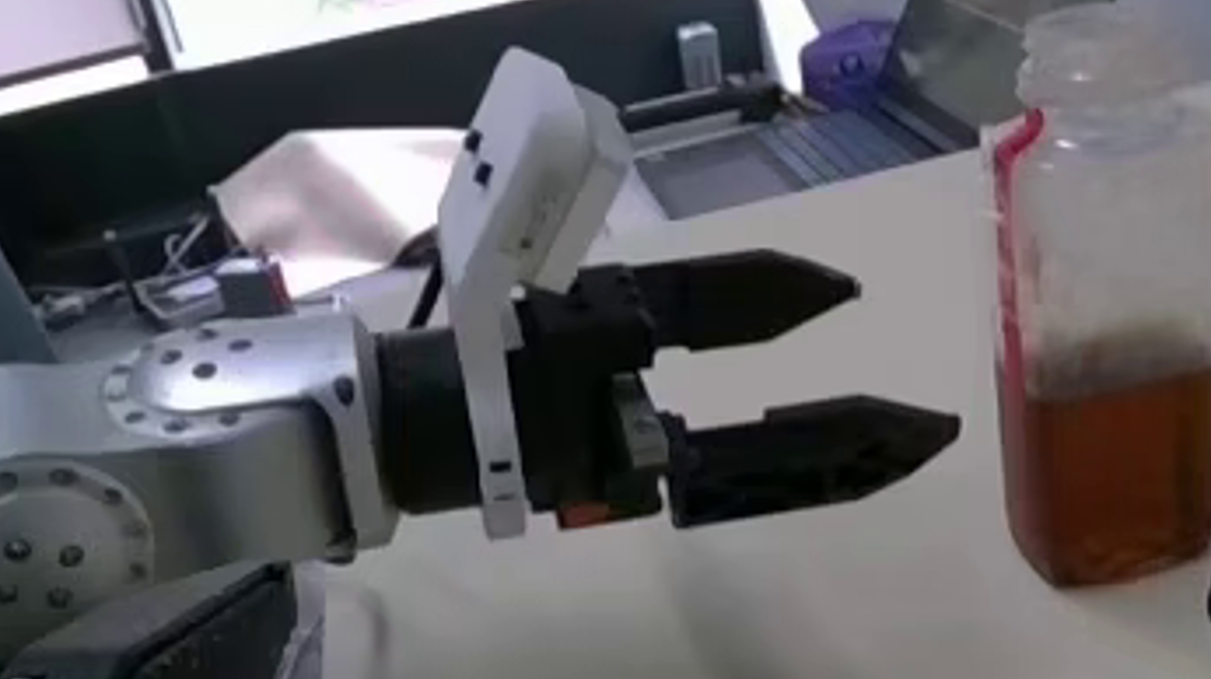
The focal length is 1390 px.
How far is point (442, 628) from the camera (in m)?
0.449
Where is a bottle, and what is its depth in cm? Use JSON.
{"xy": [1111, 173], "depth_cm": 34.2}
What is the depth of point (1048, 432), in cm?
37.8
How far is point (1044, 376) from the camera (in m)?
0.371
